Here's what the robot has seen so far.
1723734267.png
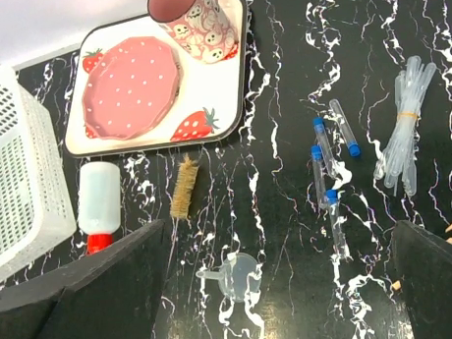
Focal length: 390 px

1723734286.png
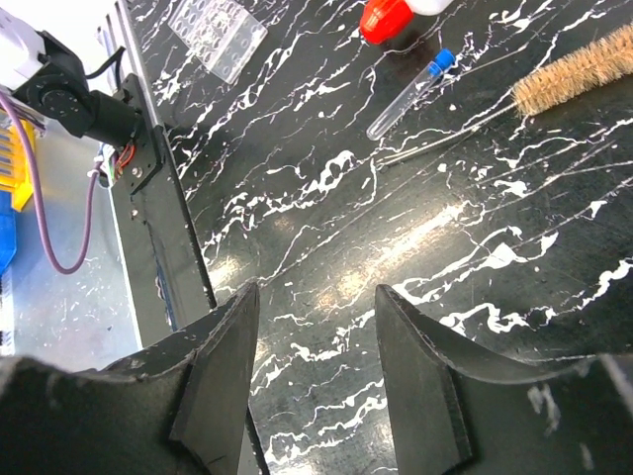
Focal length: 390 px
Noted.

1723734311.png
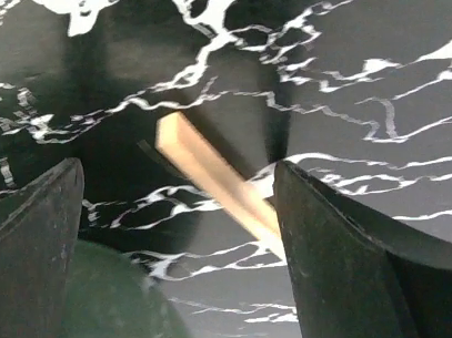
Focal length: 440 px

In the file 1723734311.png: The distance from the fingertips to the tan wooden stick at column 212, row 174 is 1.5cm.
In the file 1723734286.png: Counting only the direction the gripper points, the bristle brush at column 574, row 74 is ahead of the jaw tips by 15.0cm.
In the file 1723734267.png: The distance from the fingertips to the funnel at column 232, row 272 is 39.6cm.
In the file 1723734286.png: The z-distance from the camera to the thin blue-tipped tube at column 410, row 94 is 31.9cm.
